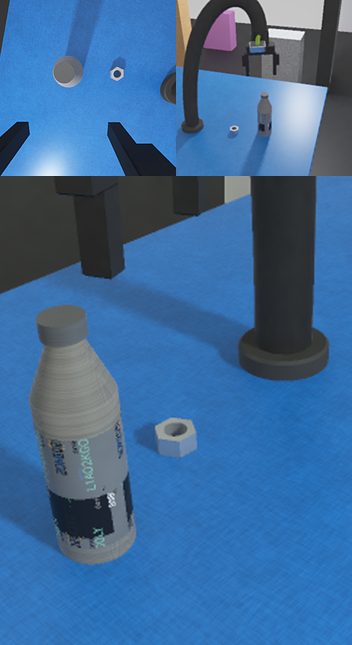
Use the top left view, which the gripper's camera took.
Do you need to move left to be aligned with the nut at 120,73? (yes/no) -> no
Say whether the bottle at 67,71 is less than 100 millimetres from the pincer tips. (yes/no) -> yes
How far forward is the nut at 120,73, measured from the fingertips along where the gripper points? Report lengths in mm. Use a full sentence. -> Along the gripper's pointing direction, the nut at 120,73 lies ahead of the fingertips by 215 millimetres.
